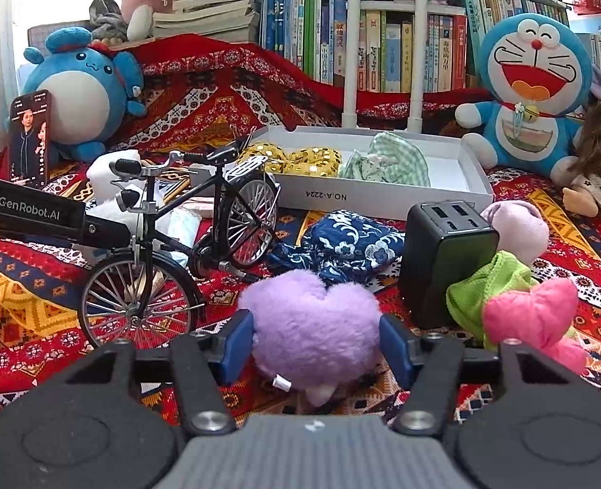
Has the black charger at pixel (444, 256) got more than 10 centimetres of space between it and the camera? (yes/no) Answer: Yes
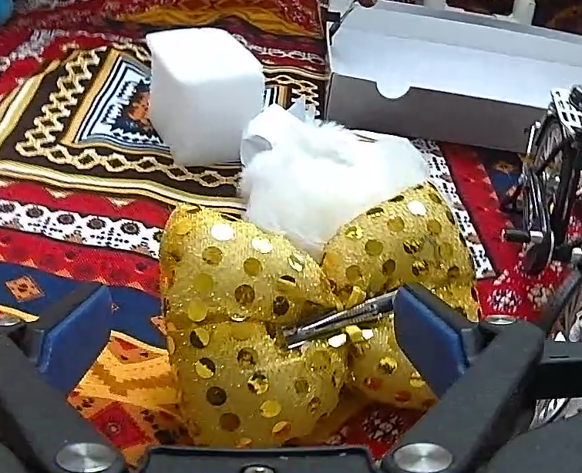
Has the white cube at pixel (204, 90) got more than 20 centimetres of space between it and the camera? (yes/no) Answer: Yes
